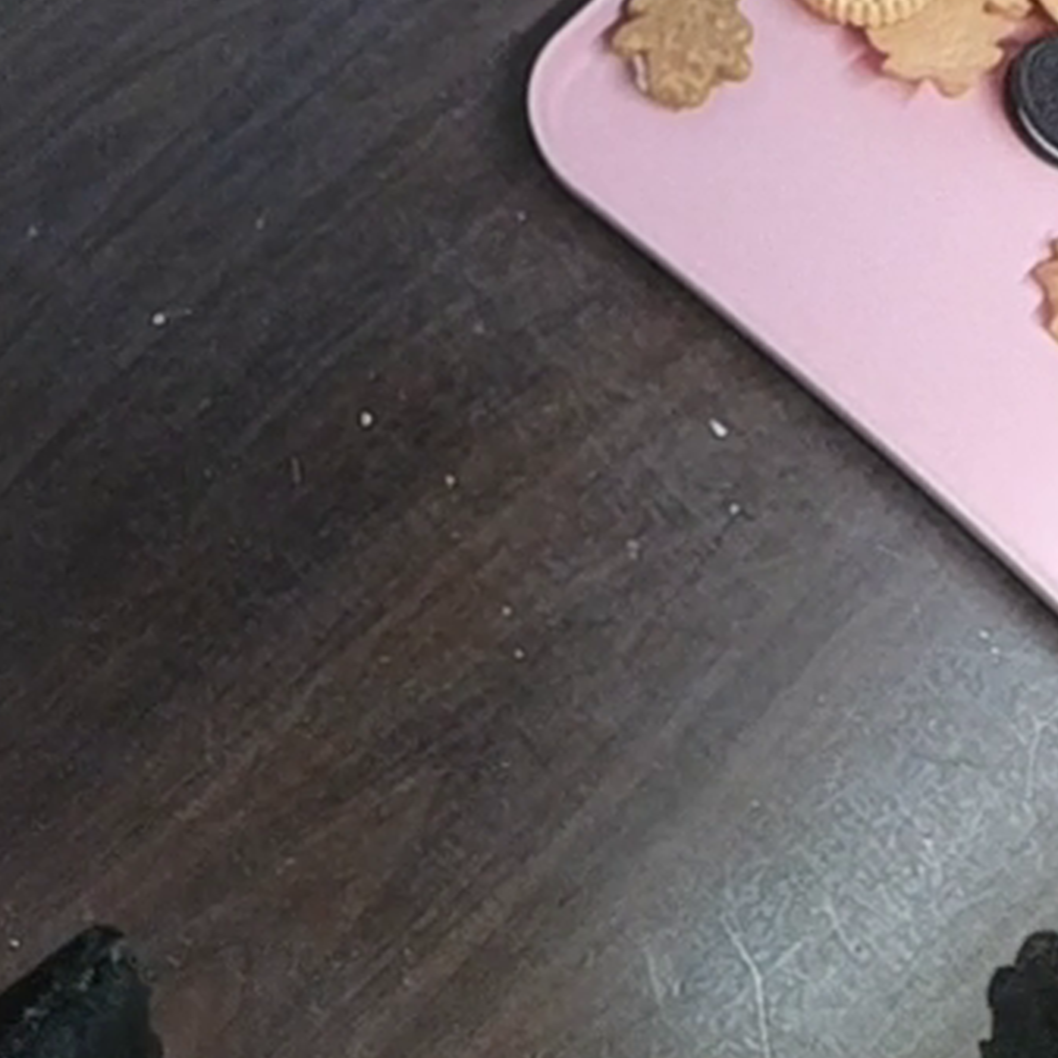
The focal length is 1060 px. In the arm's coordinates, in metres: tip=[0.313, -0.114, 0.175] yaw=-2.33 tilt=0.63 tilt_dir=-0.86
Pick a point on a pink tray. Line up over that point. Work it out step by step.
Pink tray: pixel (864, 221)
Going straight down, the gripper lands at: (522, 805)
Offset right in the picture ≈ 0.095 m
Offset up in the picture ≈ 0.158 m
Picture right, in the arm's axes = (cos(yaw), sin(yaw)) = (cos(-2.33), sin(-2.33)) = (-0.688, -0.725)
Picture up, in the arm's axes = (-sin(yaw), cos(yaw)) = (0.725, -0.688)
Move = offset right × picture right + offset up × picture up = 0.095 × (-0.688, -0.725) + 0.158 × (0.725, -0.688) = (0.049, -0.178) m
New position = tip + move = (0.313, -0.114) + (0.049, -0.178) = (0.362, -0.292) m
Distance to move = √(0.049² + (-0.178)²) = 0.185 m
Lined up before moving (within 0.02 m)? 0.185 ≥ 0.02, so no
